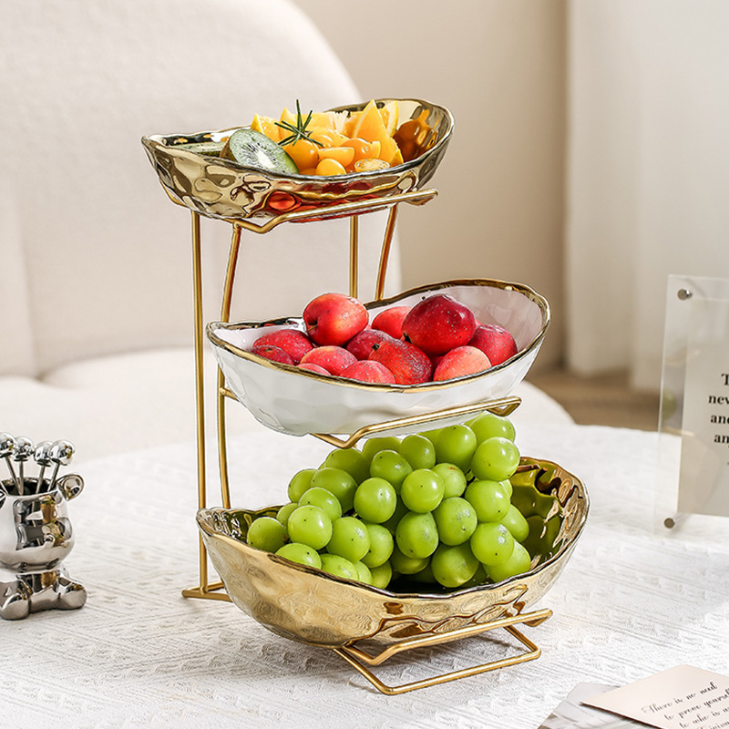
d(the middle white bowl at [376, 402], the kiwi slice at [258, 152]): 195 mm.
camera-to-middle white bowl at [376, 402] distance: 972 mm.
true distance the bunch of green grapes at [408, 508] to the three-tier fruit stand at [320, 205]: 220 mm.
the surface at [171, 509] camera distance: 1308 mm.
